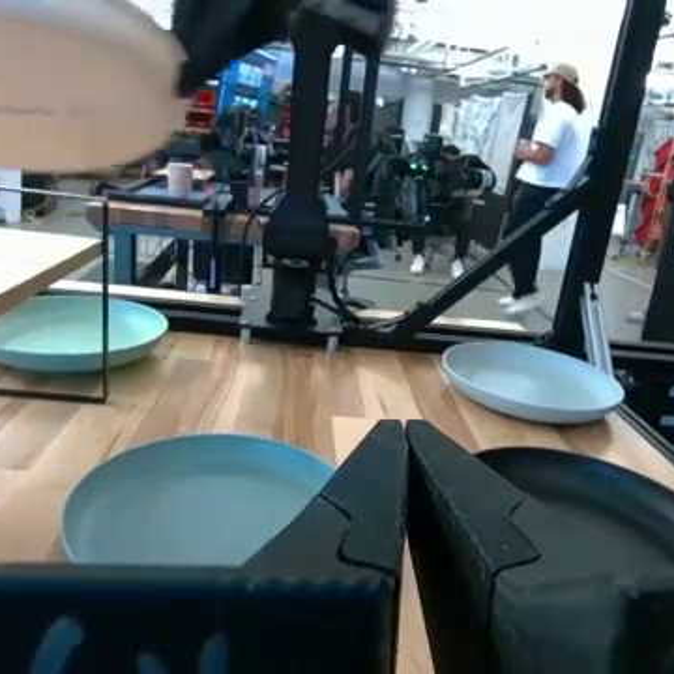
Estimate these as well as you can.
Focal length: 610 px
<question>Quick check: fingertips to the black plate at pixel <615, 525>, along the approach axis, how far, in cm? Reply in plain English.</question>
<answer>Looking down the gripper's axis, the fingertips are behind the black plate at pixel <615, 525> by 27.4cm.</answer>
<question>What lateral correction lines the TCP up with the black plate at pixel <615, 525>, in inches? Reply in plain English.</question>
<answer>The off-center distance of the black plate at pixel <615, 525> from the gripper centerline is 7.1in right.</answer>
